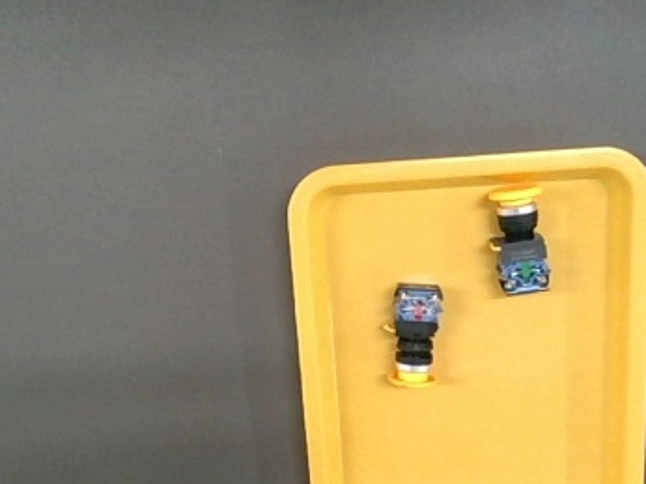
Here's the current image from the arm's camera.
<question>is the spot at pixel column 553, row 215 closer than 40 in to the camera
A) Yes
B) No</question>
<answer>A)</answer>
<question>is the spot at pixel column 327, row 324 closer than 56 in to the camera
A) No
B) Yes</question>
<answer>B)</answer>
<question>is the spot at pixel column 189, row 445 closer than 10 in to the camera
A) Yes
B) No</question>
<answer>B)</answer>
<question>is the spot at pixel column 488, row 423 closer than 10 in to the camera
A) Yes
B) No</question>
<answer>B)</answer>
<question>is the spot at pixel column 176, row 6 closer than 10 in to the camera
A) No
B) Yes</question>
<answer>A)</answer>
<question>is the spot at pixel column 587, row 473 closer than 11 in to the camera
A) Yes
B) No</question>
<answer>B)</answer>
